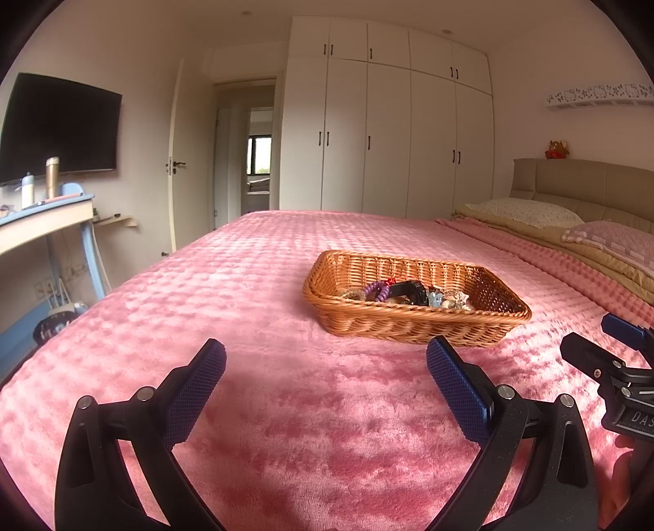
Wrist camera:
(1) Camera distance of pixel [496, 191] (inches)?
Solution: ~79.4 inches.
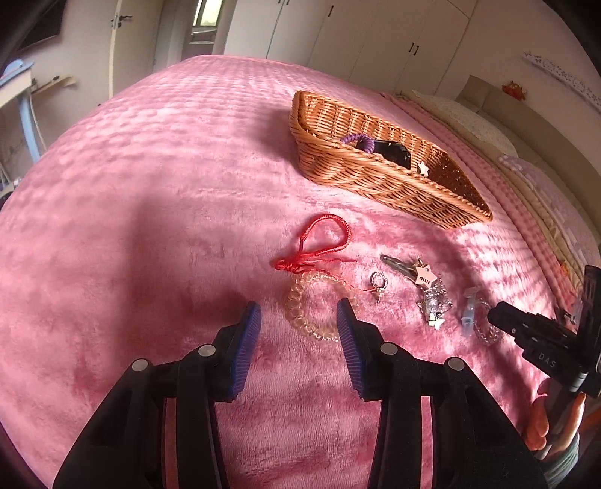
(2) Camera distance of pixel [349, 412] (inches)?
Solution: ~4.2 inches.
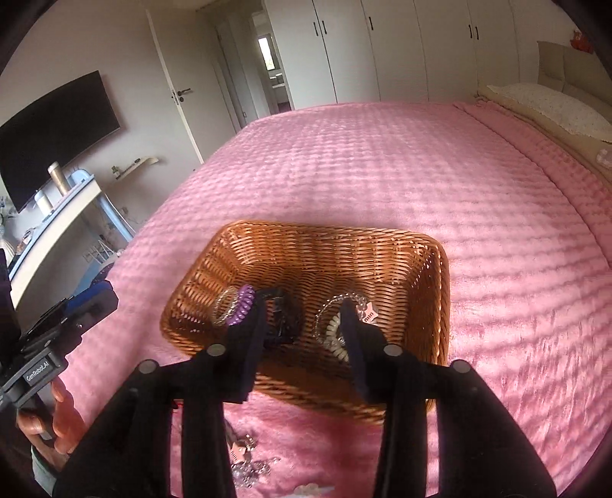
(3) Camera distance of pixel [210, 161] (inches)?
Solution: ~30.7 inches.
